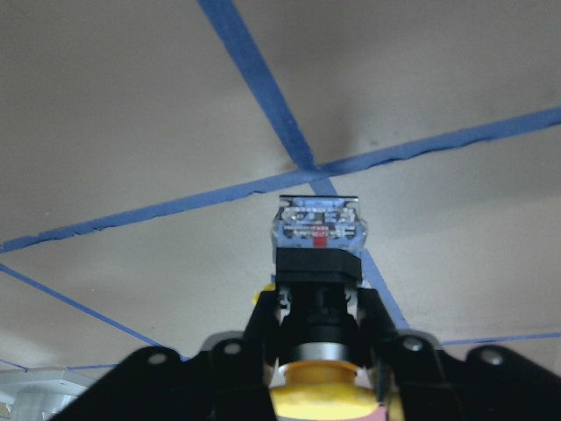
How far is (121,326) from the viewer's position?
37.0cm

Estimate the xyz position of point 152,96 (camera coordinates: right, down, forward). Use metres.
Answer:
(-0.051, -0.043, 0.157)

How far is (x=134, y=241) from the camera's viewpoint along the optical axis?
9.68 inches

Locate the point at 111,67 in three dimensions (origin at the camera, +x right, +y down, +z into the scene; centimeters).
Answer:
(-6.3, -5.1, 14.7)

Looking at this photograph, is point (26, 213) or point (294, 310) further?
point (26, 213)

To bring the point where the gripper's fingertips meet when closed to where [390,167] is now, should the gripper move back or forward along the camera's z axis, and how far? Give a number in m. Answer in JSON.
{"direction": "forward", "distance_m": 0.019}

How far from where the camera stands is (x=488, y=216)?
20.1 cm

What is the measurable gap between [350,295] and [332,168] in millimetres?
59

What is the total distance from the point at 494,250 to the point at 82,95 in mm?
215

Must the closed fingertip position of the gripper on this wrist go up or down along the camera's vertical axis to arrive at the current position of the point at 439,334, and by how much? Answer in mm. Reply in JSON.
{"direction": "down", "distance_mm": 63}

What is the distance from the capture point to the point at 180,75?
14.8 centimetres

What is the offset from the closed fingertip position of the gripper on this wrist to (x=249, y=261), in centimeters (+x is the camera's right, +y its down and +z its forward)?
(-3.5, -0.6, 9.7)

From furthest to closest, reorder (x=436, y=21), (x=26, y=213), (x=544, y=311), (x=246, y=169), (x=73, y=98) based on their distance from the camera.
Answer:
1. (x=544, y=311)
2. (x=26, y=213)
3. (x=246, y=169)
4. (x=73, y=98)
5. (x=436, y=21)

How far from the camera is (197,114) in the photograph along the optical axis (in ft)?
0.533

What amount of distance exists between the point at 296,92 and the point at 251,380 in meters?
0.101

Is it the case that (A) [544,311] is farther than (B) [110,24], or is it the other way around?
(A) [544,311]

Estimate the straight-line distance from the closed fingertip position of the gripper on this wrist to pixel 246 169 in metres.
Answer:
0.070

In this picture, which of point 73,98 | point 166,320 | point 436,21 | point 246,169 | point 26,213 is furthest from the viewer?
point 166,320

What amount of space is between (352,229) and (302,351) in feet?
0.158

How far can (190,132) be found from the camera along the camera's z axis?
171 mm

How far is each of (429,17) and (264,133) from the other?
0.074m

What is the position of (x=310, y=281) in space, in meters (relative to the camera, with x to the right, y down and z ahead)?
(0.008, 0.025, 0.140)

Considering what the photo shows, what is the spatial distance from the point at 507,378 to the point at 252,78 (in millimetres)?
119

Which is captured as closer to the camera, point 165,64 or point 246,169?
point 165,64

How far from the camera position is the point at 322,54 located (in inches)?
5.40

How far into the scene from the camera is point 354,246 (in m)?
0.149

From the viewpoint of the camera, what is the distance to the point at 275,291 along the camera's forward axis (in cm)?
14.6
